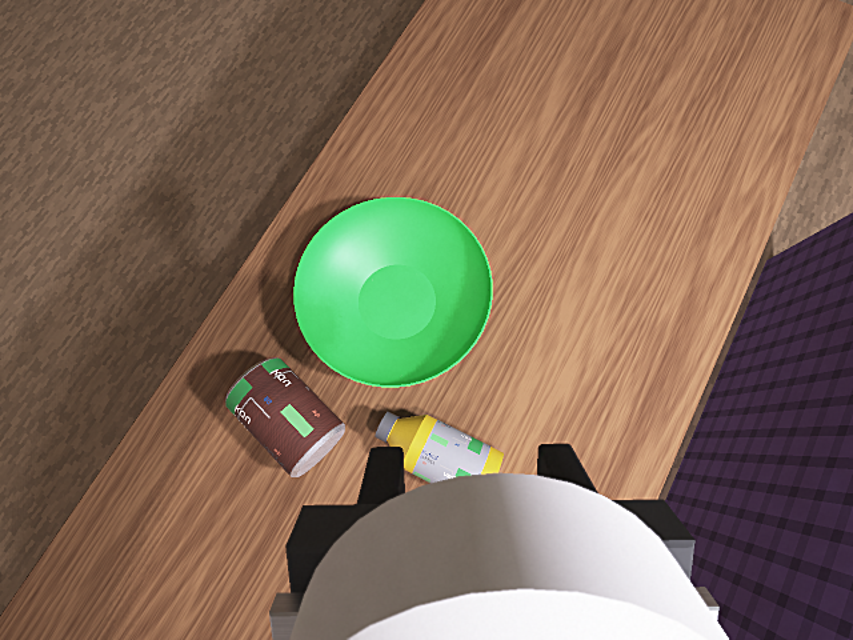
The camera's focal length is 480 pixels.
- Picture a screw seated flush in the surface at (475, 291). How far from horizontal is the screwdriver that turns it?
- 47°
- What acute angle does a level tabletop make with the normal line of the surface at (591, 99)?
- 90°
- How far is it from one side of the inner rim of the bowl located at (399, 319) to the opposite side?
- 21.4 centimeters
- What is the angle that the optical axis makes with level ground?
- 76°
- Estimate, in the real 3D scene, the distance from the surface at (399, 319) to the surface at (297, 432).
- 17.6 centimeters
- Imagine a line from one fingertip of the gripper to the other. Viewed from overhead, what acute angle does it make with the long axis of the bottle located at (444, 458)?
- 27°
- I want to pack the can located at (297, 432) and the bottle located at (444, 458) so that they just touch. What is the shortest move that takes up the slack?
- 3.3 centimeters
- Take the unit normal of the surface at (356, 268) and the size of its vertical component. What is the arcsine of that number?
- 61°
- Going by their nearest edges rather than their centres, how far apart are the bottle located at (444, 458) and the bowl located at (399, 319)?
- 2.8 centimeters
